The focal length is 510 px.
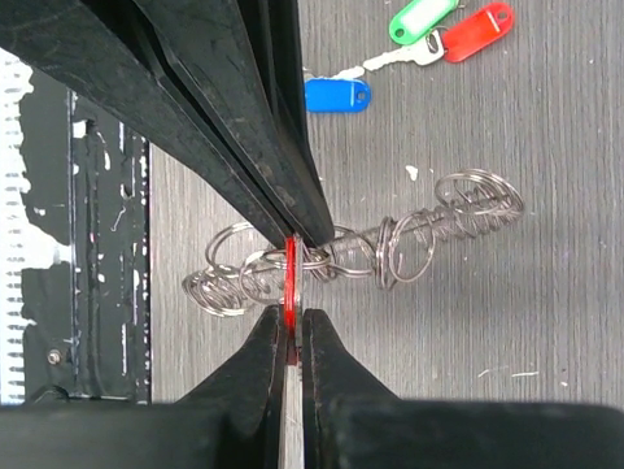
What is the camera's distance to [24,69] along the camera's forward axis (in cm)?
39.4

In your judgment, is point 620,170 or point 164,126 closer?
point 164,126

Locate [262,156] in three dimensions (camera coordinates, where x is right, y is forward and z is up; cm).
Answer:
(-1.2, 12.0, 1.8)

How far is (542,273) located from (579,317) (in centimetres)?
3.6

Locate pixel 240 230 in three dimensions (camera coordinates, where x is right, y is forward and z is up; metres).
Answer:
(-0.051, 0.366, 0.003)

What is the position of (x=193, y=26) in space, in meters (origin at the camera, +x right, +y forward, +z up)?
(-0.022, 0.098, 0.039)

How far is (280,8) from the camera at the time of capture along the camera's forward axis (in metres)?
0.144

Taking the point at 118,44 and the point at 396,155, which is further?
the point at 396,155

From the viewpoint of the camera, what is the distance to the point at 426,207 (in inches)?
13.65

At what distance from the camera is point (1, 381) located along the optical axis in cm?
39.5

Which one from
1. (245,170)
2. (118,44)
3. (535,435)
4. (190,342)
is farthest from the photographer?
(190,342)

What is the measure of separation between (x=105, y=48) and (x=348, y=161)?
26.6 centimetres

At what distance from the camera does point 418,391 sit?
345mm

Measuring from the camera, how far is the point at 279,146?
120 millimetres

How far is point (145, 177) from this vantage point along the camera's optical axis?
14.93 inches

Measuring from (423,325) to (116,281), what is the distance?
0.750 ft

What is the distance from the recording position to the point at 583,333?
12.94 inches

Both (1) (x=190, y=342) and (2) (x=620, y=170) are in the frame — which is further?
(1) (x=190, y=342)

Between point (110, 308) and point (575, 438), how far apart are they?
391mm

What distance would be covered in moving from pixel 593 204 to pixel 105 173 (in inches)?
13.48

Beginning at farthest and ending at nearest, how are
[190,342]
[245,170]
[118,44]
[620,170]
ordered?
[190,342], [620,170], [245,170], [118,44]

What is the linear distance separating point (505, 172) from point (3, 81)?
38.2cm

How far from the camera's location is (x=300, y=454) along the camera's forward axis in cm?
35.8
